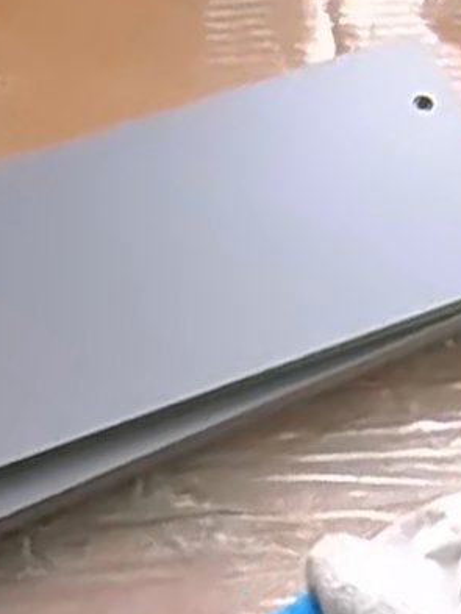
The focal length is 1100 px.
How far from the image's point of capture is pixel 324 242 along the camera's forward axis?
515mm

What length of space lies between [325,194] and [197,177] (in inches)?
2.37

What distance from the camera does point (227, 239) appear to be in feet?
1.706

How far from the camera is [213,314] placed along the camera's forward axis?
0.525m

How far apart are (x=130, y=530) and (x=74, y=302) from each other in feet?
0.382

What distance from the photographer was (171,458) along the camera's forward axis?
46.6 cm

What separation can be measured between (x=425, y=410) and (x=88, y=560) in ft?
0.513

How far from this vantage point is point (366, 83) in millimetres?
499

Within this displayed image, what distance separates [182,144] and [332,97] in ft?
0.238

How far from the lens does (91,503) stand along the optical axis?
0.453 m

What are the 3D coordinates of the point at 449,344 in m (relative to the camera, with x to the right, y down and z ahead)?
(0.096, 0.016, 0.497)

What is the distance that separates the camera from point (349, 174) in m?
0.509

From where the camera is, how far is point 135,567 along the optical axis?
44.9cm

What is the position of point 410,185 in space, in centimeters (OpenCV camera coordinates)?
(8.1, -5.6, 50.1)

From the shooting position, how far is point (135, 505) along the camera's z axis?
45.6 centimetres

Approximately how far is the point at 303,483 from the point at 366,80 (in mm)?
181

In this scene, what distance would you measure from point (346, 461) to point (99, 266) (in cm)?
14.4

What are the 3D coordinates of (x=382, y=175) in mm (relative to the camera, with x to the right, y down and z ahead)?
(69, -60, 505)
